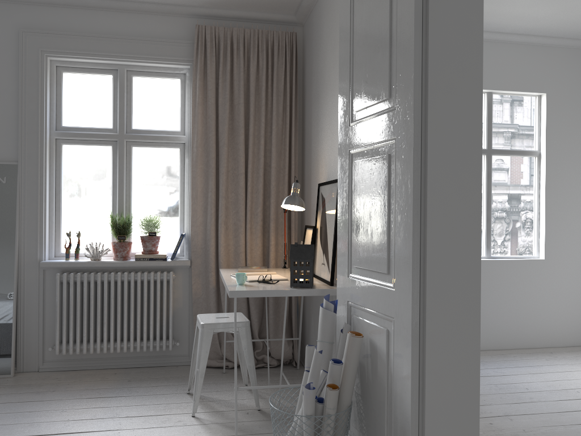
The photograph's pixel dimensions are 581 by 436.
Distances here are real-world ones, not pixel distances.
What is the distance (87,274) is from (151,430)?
1431 mm

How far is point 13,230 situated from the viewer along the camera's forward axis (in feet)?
12.1

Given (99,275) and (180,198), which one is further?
(180,198)

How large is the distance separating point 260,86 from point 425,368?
2725 millimetres

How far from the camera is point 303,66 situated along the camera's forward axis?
13.5 feet

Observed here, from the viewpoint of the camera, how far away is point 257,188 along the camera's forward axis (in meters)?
3.95

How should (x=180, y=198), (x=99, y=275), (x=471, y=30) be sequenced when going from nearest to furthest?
(x=471, y=30) < (x=99, y=275) < (x=180, y=198)

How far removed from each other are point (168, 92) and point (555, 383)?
3632mm

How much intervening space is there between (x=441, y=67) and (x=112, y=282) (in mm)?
2836

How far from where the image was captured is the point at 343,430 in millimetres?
2186

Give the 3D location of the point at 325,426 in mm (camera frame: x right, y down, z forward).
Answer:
(146, 876, 2101)

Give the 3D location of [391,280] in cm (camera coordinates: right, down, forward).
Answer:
(41, 26, 204)

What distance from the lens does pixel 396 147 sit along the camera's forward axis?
1995 millimetres

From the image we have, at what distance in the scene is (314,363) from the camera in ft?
6.95

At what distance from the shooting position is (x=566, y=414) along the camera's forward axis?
3014mm

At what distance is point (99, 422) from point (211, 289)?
1.27 m

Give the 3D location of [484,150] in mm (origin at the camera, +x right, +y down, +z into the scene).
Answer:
(1739, -593, 4516)

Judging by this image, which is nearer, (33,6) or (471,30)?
(471,30)

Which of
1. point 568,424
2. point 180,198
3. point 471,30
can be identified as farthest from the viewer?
point 180,198

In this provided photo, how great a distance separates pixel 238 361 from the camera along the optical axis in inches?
151

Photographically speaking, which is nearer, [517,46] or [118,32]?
[118,32]

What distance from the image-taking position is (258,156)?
3968 mm

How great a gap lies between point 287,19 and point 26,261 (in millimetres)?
2743
